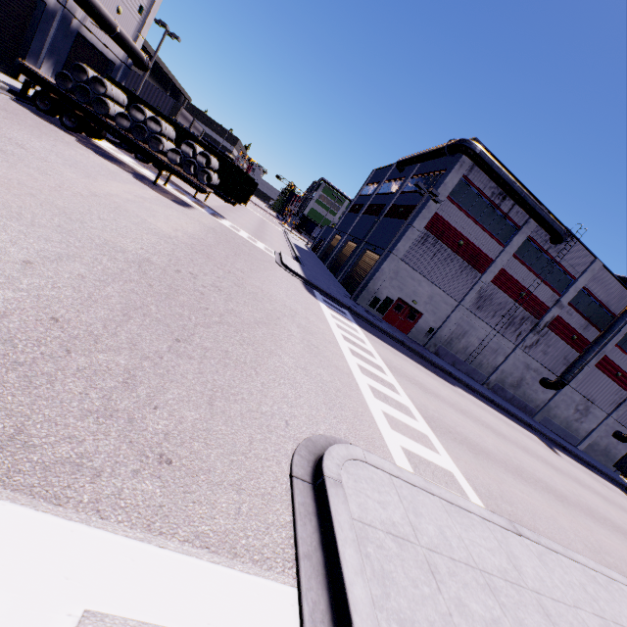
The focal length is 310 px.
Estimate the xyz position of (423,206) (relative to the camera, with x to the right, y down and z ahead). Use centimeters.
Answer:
(859, -836, 2444)

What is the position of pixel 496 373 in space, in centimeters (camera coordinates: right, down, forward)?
(1772, 584, 3041)

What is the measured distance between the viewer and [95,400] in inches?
142

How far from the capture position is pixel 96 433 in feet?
10.7

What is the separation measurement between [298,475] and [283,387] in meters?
2.29

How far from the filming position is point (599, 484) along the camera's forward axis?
2273 centimetres

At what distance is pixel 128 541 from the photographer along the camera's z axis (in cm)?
264

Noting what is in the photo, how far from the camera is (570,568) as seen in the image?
6.80 m

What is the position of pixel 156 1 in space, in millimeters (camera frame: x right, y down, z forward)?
(-12202, -24214, 24328)

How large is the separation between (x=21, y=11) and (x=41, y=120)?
24.5 ft

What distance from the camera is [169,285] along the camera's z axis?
7492mm

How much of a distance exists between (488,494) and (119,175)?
60.6 feet

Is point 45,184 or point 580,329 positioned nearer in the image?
point 45,184

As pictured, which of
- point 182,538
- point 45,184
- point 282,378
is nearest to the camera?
point 182,538

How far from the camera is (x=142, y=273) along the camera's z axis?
7.14m

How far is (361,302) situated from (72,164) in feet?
65.7

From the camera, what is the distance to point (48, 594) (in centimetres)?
211

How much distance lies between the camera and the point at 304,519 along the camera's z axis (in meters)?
3.85

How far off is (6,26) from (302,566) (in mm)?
26629

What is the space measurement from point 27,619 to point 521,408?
3933 centimetres

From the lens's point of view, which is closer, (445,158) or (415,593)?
(415,593)

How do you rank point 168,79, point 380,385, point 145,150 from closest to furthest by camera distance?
point 380,385, point 145,150, point 168,79

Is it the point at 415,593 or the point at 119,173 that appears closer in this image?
the point at 415,593
